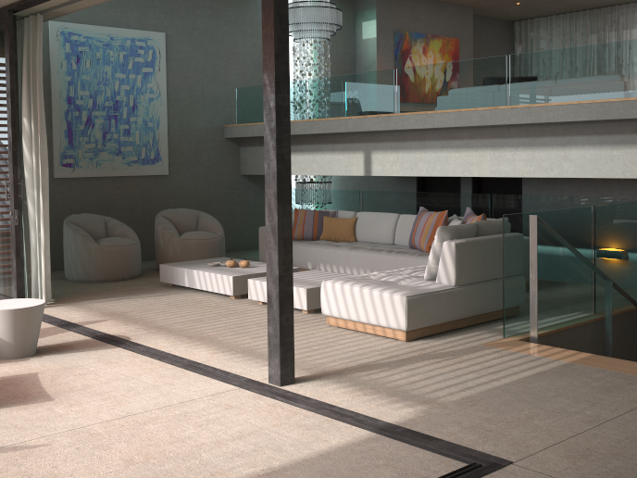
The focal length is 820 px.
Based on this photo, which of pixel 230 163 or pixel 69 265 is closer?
pixel 69 265

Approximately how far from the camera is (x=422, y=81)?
9.74 m

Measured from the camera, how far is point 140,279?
10054 millimetres

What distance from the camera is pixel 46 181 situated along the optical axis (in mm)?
8354

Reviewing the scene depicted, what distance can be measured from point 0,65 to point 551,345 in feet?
19.1

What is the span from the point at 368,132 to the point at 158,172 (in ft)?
10.6

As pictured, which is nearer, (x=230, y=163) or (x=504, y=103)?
(x=504, y=103)

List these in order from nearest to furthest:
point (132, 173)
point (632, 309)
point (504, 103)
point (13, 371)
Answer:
point (13, 371) → point (632, 309) → point (504, 103) → point (132, 173)

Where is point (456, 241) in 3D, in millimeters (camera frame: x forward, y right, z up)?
(6732, 1140, -17)

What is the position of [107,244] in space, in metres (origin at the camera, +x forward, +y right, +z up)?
(9.86, -2.52, -0.06)

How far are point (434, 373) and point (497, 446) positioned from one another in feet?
4.56

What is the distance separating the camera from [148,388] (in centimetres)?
535

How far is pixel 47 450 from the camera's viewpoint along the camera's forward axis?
4.25m

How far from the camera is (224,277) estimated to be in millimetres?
8522

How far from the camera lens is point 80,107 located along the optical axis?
1095 centimetres

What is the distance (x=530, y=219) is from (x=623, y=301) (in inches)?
79.1

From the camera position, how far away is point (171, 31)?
38.8ft

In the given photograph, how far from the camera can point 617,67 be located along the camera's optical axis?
7.87 metres

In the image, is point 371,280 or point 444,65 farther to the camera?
point 444,65

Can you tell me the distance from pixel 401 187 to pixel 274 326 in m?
7.55

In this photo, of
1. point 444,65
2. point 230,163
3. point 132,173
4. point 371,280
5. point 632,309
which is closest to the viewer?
point 371,280

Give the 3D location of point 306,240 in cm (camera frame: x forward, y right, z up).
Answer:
(1043, -16, -1)

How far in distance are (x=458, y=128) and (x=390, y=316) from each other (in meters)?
3.75
